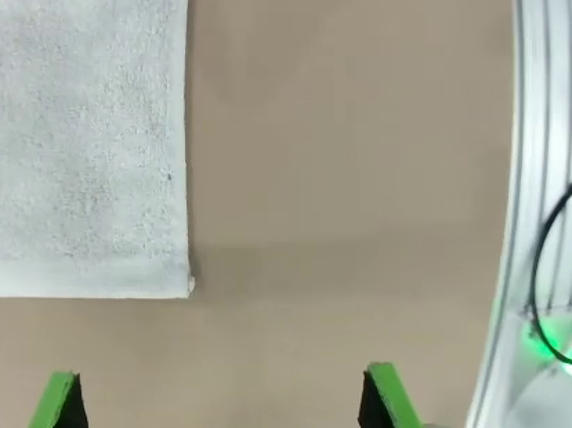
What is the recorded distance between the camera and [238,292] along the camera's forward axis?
0.740 ft

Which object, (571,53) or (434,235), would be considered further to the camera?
(571,53)

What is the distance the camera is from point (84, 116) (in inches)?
7.67

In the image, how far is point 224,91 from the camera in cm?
20.4

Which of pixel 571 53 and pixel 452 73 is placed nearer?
pixel 452 73

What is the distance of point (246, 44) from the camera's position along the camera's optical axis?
20.1 centimetres

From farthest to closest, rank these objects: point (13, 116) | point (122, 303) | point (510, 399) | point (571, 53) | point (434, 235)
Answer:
point (510, 399)
point (571, 53)
point (434, 235)
point (122, 303)
point (13, 116)

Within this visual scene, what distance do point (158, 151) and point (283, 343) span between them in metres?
0.11

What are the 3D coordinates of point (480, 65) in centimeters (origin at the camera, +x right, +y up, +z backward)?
(9.4, 7.1, -22.1)

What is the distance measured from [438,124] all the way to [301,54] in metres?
0.07

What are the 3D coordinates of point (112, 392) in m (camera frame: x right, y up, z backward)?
(-0.084, -0.088, -0.226)

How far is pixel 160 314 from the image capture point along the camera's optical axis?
221mm

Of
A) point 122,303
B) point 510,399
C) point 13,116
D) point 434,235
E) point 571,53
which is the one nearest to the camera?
point 13,116

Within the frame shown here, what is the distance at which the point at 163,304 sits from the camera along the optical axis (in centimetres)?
22.0

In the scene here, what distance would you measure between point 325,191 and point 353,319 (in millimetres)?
65

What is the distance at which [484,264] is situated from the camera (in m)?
0.25

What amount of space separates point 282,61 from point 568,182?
1.087 feet

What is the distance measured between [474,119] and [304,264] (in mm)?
107

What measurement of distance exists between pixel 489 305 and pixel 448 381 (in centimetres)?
4.8

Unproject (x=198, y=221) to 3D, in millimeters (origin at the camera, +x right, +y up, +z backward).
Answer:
(-38, -3, -215)

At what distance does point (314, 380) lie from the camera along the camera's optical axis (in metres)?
0.24

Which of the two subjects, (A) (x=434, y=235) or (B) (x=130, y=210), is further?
(A) (x=434, y=235)

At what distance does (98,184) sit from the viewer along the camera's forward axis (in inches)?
7.98
